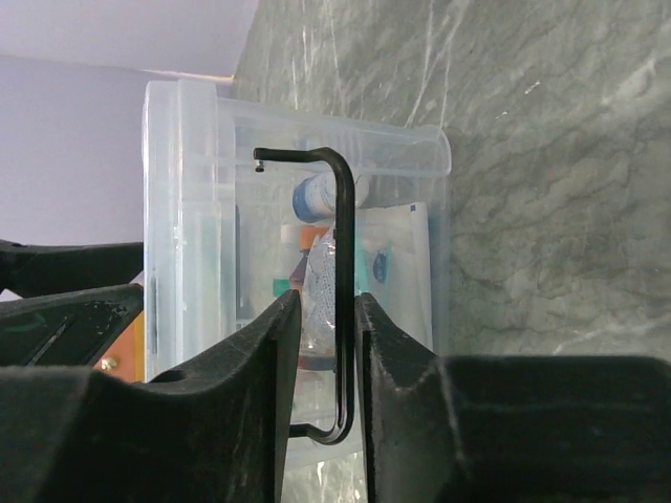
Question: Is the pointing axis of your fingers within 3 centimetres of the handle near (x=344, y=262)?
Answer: Yes

